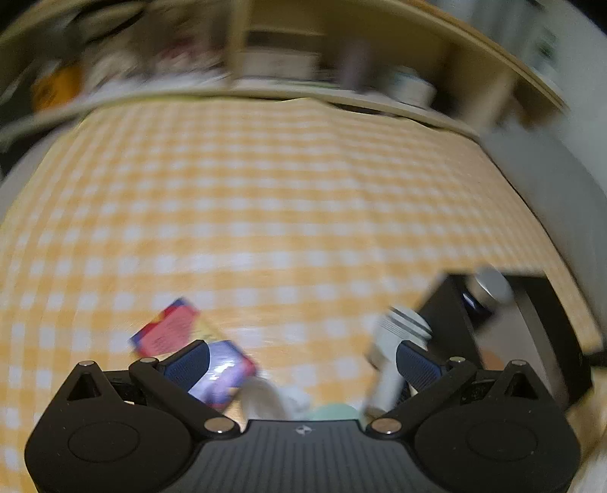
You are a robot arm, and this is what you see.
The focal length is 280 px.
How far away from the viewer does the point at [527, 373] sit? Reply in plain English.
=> Relative to the camera, the point at [527, 373] sits at a depth of 7.2 cm.
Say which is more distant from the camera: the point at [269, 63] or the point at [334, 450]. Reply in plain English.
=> In terms of distance to the camera, between the point at [269, 63] and the point at [334, 450] the larger belongs to the point at [269, 63].
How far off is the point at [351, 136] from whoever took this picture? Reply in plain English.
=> The picture puts the point at [351, 136] at a depth of 45.8 cm.
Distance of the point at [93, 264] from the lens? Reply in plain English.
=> The point at [93, 264] has a depth from the camera of 23.0 cm.
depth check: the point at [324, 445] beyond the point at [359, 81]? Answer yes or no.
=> No.
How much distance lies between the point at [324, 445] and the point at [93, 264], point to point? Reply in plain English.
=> The point at [324, 445] and the point at [93, 264] sit about 28.3 cm from each other.
